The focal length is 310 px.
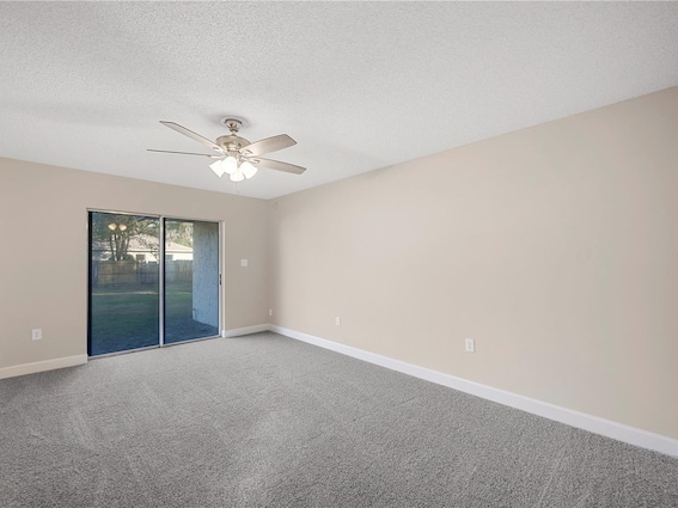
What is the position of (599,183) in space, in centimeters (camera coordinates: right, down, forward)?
(196, -53, 232)

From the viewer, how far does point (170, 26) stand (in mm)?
1499

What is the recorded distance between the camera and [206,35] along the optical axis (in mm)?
1554

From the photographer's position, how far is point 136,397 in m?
2.89

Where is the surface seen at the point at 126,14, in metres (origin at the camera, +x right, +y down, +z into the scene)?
(-0.99, -1.12, 1.43)

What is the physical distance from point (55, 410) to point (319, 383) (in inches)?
90.8

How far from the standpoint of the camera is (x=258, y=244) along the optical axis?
561cm

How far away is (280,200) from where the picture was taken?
5.43 metres

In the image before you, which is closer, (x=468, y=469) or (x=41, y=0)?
(x=41, y=0)

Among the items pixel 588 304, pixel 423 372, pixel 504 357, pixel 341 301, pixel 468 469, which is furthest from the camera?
pixel 341 301

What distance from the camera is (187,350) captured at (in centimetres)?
438

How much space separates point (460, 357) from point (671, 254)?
5.84 ft

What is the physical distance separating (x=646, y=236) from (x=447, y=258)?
4.83 feet

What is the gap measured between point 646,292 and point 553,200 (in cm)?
89

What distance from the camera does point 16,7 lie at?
4.59ft

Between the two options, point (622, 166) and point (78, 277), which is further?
point (78, 277)

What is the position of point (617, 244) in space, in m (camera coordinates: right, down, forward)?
(2.02, -0.07, 2.24)

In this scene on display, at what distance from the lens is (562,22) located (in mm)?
1483

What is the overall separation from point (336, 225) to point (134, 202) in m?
2.84

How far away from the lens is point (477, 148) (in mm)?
2985

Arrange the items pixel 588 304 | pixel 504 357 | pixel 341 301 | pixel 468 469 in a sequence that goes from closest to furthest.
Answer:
pixel 468 469 < pixel 588 304 < pixel 504 357 < pixel 341 301

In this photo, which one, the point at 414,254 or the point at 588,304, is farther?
the point at 414,254

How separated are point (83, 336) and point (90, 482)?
9.11 ft
